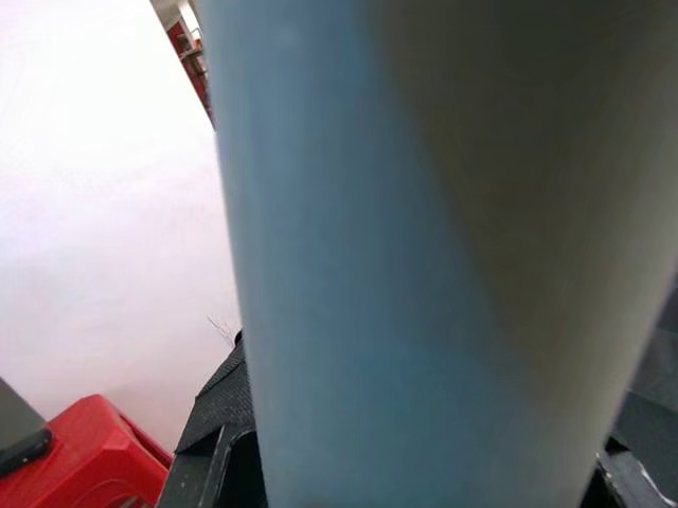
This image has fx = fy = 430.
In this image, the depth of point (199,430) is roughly 6.6 cm.
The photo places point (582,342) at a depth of 4.9 cm.
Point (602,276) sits 4.5 cm from the camera.
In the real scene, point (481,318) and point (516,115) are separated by 2.1 cm, point to point.
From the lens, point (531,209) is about 4.1 cm away.
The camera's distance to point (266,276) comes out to 5.1 cm.
